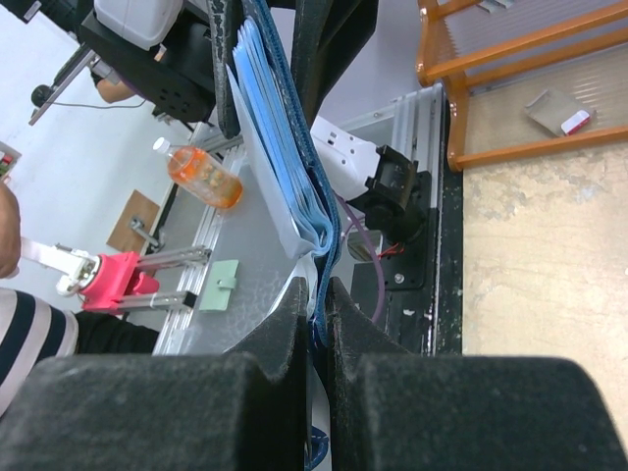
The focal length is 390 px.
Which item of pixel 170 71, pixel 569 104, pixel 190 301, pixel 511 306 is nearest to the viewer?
pixel 170 71

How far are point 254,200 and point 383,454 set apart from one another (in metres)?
0.846

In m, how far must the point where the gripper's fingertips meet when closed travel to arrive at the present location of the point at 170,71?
0.305

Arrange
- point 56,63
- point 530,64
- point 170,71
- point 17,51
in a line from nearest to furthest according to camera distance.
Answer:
point 170,71 < point 530,64 < point 17,51 < point 56,63

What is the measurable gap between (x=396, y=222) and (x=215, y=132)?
2.878ft

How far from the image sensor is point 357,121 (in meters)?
0.787

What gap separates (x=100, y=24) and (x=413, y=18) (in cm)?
45.3

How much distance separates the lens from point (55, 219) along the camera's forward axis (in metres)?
2.269

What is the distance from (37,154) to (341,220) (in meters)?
2.355

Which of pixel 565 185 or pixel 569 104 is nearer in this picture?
pixel 565 185

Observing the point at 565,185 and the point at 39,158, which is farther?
the point at 39,158

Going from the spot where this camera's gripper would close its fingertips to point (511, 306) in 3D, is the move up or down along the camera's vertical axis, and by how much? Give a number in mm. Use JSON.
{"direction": "down", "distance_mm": 62}

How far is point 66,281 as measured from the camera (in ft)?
3.002

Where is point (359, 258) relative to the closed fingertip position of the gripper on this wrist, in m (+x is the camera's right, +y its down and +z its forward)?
(0.063, 0.012, 0.461)

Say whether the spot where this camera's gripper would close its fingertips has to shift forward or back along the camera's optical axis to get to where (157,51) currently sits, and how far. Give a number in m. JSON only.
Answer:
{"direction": "forward", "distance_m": 0.205}

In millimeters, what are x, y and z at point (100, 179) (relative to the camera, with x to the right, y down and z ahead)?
(-1449, -406, 2516)

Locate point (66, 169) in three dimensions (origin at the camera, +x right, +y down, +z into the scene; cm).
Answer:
(-156.8, -44.0, 234.9)

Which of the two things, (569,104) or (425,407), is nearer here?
(425,407)

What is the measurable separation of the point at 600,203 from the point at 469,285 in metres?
0.177

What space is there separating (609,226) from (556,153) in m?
0.126

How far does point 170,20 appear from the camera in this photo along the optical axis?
32.3 cm

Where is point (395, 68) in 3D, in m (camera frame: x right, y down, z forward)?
(0.134, -0.305, 0.679)

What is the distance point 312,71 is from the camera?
5.83 inches

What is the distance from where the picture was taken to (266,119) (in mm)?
117

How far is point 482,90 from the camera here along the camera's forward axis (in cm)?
63.5

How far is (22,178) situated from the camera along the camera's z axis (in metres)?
2.157

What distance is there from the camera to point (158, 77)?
358 millimetres
